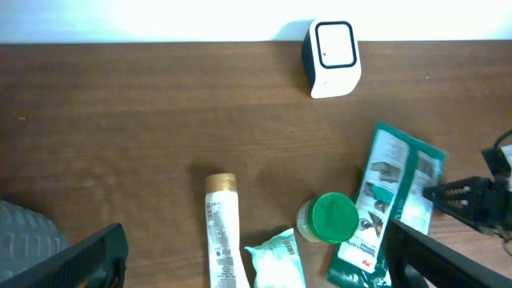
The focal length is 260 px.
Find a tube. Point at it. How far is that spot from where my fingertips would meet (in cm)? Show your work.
Where the fingertips would meet: pixel (254, 236), depth ≈ 9.5 cm
Tube: pixel (228, 276), depth ≈ 35.0 cm
Ahead = object depth - fingertip depth = 35.0 - 9.5 = 25.5 cm
Right of the fingertips ≈ -3.8 cm
Down from the fingertips ≈ 14.4 cm
Straight-line distance = √(ahead² + right² + down²) = √(25.5² + (-3.8)² + 14.4²) = 29.5 cm
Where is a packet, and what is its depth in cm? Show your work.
Pixel: (276, 259)
Opposite edges: (254, 268), (299, 257)
Size in pixels = √((299 - 254)² + (268 - 257)²) = 46 px
Actual size ≈ 6.5 cm
Distance from the camera = focal length × actual size / size in pixels = 260 × 6.5 / 46 = 36.7 cm
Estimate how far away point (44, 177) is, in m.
0.399
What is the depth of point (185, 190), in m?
0.420
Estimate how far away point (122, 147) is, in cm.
43.1
